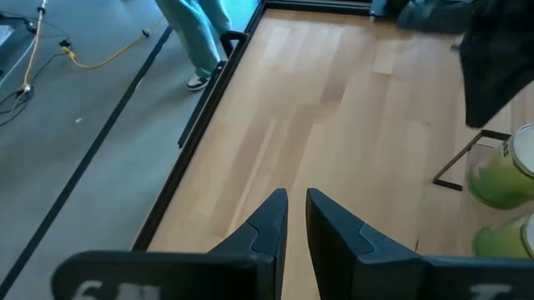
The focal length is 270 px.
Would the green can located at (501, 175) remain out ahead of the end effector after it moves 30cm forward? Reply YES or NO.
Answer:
NO
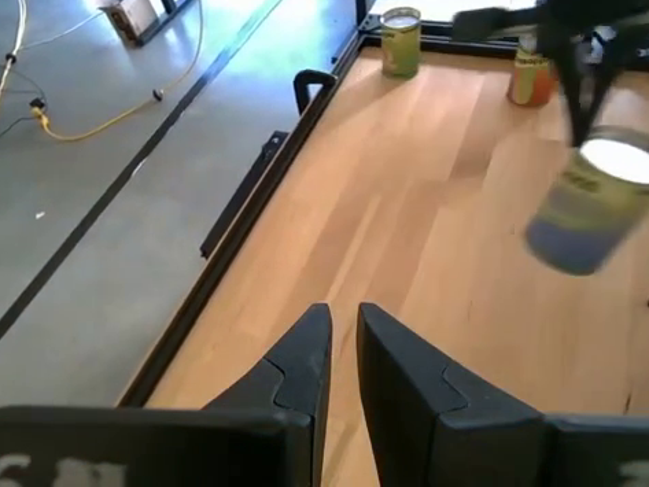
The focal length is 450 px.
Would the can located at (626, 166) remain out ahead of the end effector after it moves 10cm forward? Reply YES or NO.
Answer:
YES
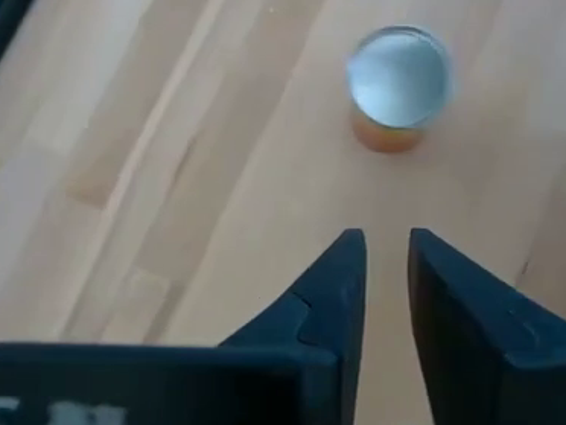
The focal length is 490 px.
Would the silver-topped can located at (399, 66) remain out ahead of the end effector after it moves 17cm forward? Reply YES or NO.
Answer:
YES
